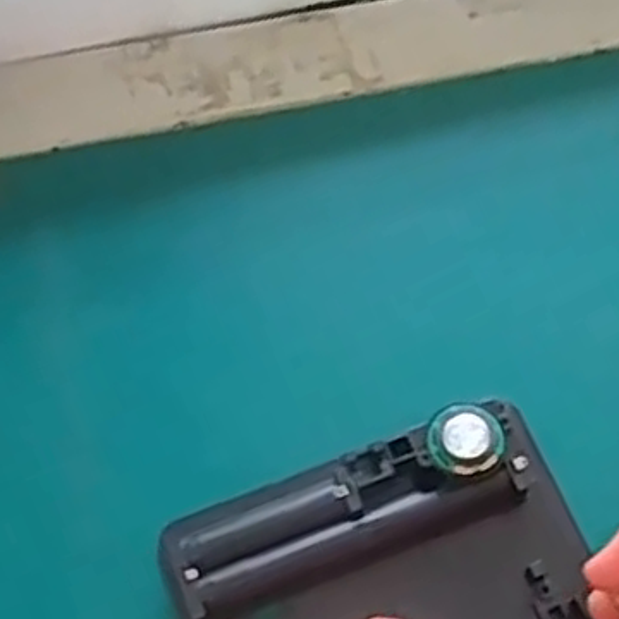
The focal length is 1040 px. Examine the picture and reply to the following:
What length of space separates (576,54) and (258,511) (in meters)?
0.200

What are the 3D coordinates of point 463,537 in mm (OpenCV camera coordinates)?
(43, 63, 283)

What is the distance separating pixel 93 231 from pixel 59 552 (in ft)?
0.334

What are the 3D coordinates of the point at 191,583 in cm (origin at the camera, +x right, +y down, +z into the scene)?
(-3.0, 7.1, 26.8)

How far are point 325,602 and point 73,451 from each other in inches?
3.37

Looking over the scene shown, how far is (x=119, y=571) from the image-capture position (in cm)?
28.5

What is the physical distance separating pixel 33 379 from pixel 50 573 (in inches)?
2.30

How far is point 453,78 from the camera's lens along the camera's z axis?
0.365 meters

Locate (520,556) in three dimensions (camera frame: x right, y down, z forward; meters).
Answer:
(0.058, 0.068, 0.280)

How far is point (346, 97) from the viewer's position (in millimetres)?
361

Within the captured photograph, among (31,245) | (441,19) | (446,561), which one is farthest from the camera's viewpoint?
(441,19)

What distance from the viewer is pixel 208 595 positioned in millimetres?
267

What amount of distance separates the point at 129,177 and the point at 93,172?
0.039 ft

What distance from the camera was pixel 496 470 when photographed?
278 millimetres

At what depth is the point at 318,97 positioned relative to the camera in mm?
361

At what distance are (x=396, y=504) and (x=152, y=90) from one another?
16.9 cm

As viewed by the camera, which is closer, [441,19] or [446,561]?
[446,561]

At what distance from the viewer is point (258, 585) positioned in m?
0.271

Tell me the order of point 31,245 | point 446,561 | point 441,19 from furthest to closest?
point 441,19 → point 31,245 → point 446,561

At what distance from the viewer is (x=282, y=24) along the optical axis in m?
0.376

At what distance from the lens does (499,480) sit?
0.914 ft
